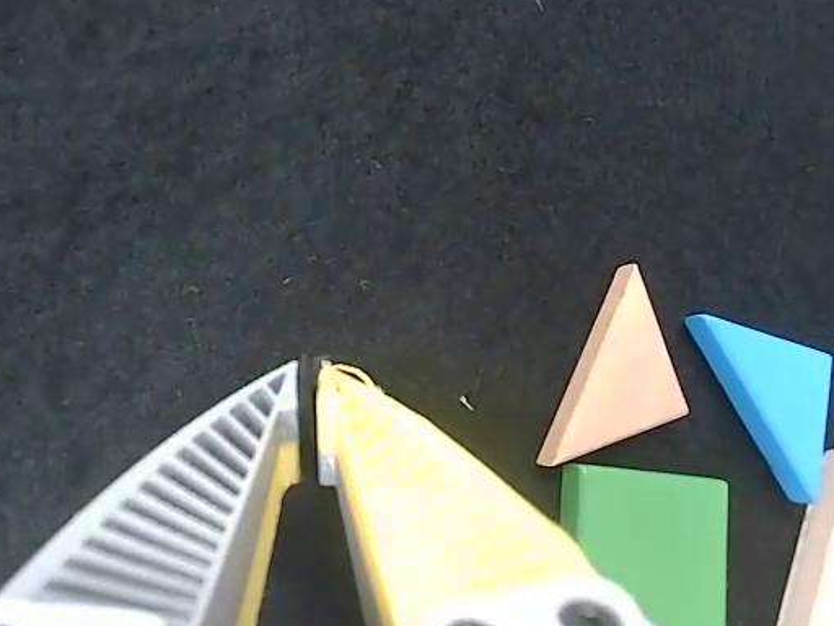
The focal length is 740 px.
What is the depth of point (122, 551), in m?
0.087
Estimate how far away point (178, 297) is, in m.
0.151
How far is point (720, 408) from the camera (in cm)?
17.0
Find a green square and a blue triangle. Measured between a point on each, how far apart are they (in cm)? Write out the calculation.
Green square: at (650, 530), depth ≈ 15.2 cm
Blue triangle: at (774, 377), depth ≈ 16.5 cm
Difference in the image plane ≈ 4.4 cm
Depth difference = 16.5 − 15.2 = 1.3 cm
Distance = √(difference in the image plane² + depth difference²) = √(4.4² + 1.3²) = 4.6 cm
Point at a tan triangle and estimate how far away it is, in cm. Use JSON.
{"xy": [624, 392], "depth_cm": 15.7}
